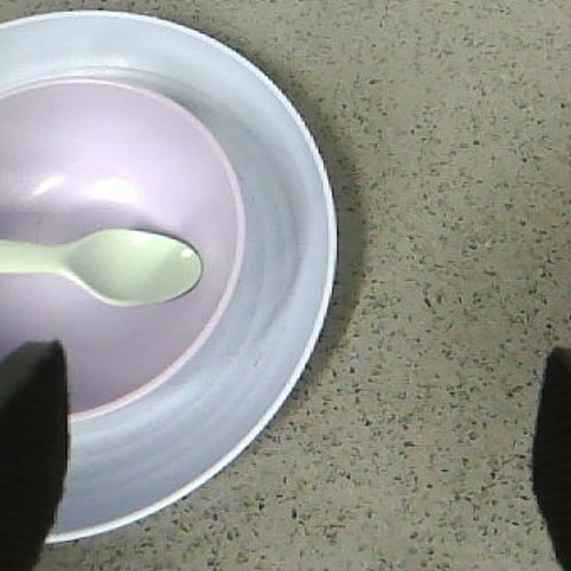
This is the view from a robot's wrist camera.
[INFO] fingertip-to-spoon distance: 22.4cm
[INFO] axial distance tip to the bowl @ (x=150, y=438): 16.0cm
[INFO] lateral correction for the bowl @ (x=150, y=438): Left
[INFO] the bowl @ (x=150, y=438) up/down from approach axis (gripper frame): Down 12.9cm
